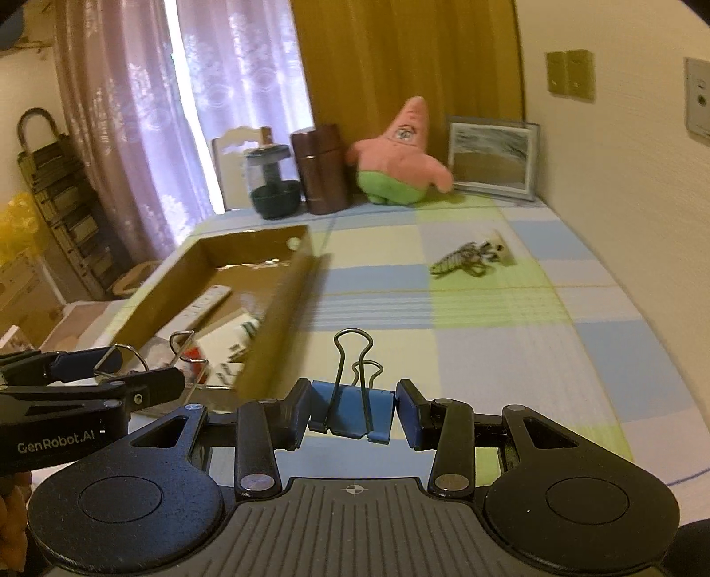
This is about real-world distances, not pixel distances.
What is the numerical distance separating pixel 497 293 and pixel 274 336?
0.281m

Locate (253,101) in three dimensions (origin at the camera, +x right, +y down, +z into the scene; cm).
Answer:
(-48.3, -98.7, 133.9)

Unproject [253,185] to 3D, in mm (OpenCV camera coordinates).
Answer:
(-228, -276, 705)

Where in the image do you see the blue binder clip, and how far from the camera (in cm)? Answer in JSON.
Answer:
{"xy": [351, 411], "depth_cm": 12.6}

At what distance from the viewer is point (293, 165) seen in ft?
2.332

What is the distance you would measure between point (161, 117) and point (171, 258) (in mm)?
1325

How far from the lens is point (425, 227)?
0.582 metres

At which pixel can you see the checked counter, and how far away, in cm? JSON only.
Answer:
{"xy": [510, 346], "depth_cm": 32.8}

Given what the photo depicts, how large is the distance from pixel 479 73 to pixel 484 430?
2.546 feet

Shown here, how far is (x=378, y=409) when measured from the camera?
125 mm

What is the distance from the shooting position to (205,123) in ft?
4.638

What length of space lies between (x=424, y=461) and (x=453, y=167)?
2.080 ft

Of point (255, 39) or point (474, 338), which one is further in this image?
point (255, 39)

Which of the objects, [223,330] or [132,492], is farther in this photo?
[223,330]

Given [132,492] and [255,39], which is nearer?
[132,492]

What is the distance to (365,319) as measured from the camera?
0.405 m

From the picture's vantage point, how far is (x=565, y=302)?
0.364m

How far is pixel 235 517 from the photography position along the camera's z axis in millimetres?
46

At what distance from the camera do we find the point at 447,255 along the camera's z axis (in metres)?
0.449
